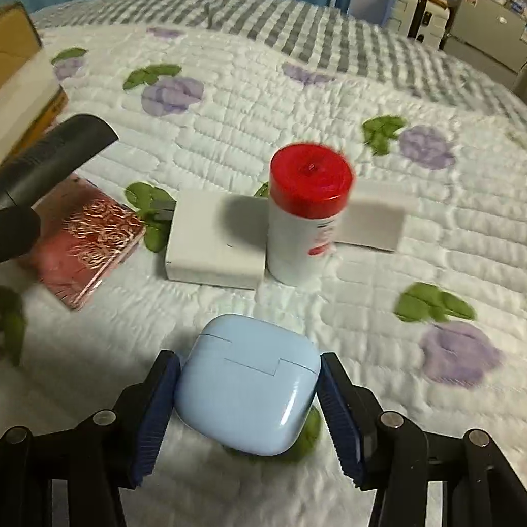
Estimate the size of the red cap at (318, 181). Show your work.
True span ≈ 3.3 cm
Edge pixels: (270, 174), (351, 187)
Apparent span = √((351 - 270)² + (187 - 174)²) = 82 px
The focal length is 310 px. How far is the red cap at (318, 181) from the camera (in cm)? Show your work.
Distance from the camera = focal length × true span / apparent span = 310 × 3.3 / 82 = 12.5 cm
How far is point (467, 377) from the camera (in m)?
0.120
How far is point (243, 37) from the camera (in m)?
0.228
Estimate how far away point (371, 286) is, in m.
0.166
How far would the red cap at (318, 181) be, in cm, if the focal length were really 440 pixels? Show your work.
Distance from the camera = focal length × true span / apparent span = 440 × 3.3 / 82 = 17.7 cm
